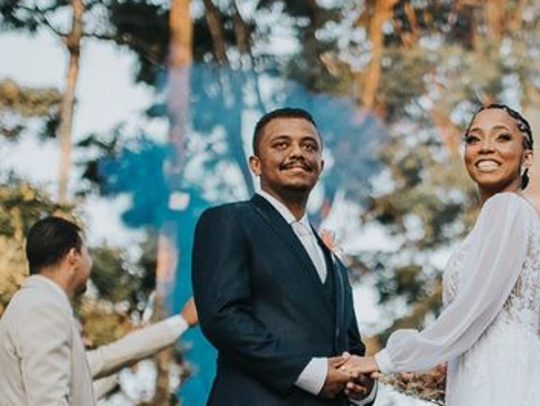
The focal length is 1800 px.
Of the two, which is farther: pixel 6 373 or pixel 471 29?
pixel 471 29

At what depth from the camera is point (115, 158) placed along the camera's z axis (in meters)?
28.5

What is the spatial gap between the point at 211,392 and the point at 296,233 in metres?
0.70

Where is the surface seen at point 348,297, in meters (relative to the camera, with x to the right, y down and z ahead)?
(0.31, 0.38, 7.21)

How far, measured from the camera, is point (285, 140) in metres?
7.15

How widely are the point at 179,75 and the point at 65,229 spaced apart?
20.1 meters

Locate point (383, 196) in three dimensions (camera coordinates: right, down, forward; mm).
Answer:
(1846, -101, 29426)

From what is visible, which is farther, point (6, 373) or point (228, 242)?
point (6, 373)

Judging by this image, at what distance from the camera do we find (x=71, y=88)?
29.1 metres

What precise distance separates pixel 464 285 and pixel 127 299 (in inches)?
800

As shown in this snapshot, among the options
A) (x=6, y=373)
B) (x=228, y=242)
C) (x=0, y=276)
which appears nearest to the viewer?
(x=228, y=242)

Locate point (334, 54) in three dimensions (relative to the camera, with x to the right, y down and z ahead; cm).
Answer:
(107, -248, 3019)

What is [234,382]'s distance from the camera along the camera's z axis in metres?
6.84

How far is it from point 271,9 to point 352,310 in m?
23.4

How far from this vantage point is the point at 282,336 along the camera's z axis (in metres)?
6.83

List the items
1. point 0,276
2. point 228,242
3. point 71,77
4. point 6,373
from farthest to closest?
point 71,77, point 0,276, point 6,373, point 228,242

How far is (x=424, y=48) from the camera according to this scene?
29.8 meters

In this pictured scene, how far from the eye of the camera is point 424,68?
29.8 m

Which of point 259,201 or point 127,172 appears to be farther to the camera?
point 127,172

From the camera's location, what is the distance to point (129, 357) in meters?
10.1

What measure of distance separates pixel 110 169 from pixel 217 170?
238 cm

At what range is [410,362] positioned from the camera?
699 centimetres

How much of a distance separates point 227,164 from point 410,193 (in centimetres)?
378
